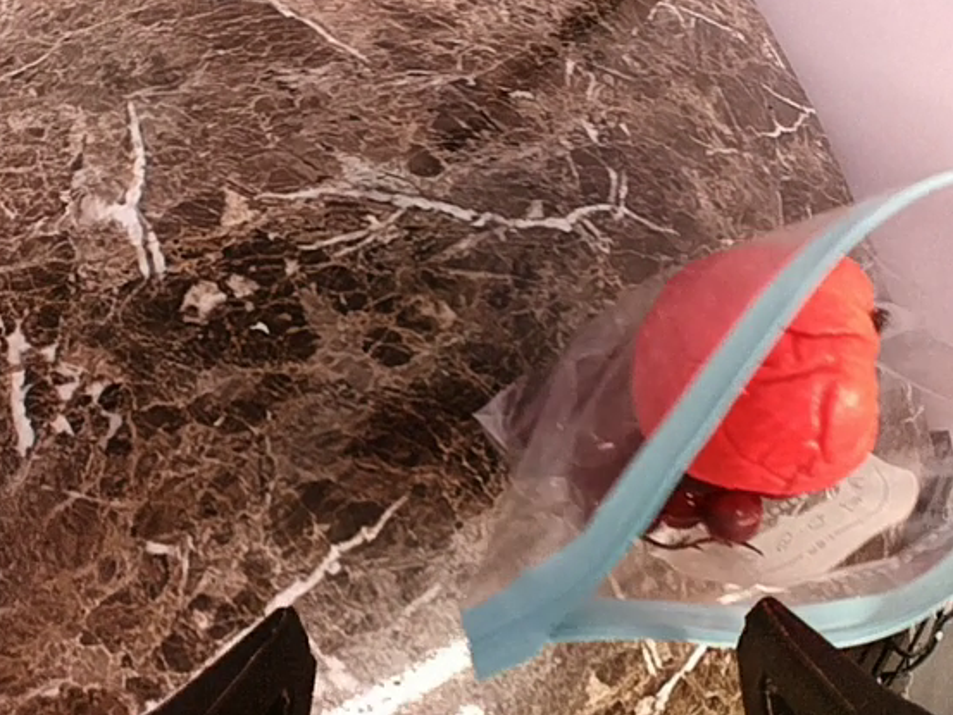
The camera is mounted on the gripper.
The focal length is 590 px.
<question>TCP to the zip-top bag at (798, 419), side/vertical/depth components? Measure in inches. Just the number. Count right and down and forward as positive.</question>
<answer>(+2.4, -0.7, +1.6)</answer>
